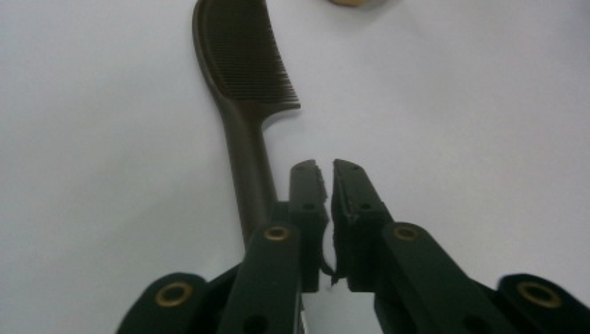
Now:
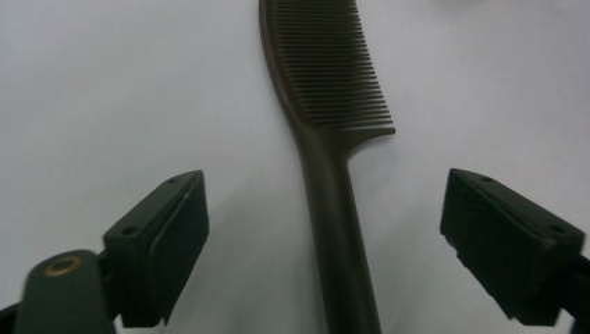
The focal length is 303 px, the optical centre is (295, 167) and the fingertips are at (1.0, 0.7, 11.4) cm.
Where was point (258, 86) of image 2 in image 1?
[190, 76]
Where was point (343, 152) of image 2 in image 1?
[257, 119]
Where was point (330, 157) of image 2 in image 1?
[246, 121]
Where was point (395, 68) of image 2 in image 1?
[302, 65]
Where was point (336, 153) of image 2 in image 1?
[252, 120]
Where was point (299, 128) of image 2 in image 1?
[222, 100]
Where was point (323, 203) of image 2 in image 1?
[241, 156]
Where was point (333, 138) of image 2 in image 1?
[249, 108]
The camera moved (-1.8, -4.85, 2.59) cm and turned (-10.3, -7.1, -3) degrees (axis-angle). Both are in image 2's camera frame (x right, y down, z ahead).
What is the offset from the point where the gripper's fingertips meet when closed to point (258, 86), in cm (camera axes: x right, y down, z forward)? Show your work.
In image 1: (190, 76)
Lens distortion: small
Corrected for the turn = (190, 76) rotated by (10.3, 7.1, 3) degrees = (231, 12)
Disparity in y = 12 - 86 = -74 px
Pixels from centre = 12 - 167 = -155 px
Depth = (focal length * move down - pixels from centre * move ahead) / disparity = (303 * (-4.85) - (-155) * 2.59) / (-74) = (-1469.55 - (-401.45)) / (-74) = -1068.1 / (-74) = 14.4 cm
Right of the camera = (x - centre x) * depth / focal length = (258 - 295) * 14.4 / 303 = -1.8 cm
Down from the camera = (y - centre y) * depth / focal length = (86 - 167) * 14.4 / 303 = -3.8 cm
From the fingertips = (right, down, depth) - fingertips = (-1.8, -3.8, 14.4) - (1.0, 0.7, 11.4) = (-2.8, -4.5, 3.0) cm
Between the fingers? no
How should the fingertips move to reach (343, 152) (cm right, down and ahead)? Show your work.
In image 1: (257, 119)
Lens distortion: small
Corrected for the turn = (257, 119) rotated by (10.3, 7.1, 3) degrees = (298, 60)
Disparity in y = 60 - 152 = -92 px
Pixels from centre = 60 - 167 = -107 px
Depth = (focal length * move down - pixels from centre * move ahead) / disparity = (303 * (-4.85) - (-107) * 2.59) / (-92) = (-1469.55 - (-277.13)) / (-92) = -1192.42 / (-92) = 13.0 cm
Right of the camera = (x - centre x) * depth / focal length = (343 - 295) * 13.0 / 303 = 2.1 cm
Down from the camera = (y - centre y) * depth / focal length = (152 - 167) * 13.0 / 303 = -0.6 cm
From the fingertips = (right, down, depth) - fingertips = (2.1, -0.6, 13.0) - (1.0, 0.7, 11.4) = (1.1, -1.3, 1.6) cm
Between the fingers? no
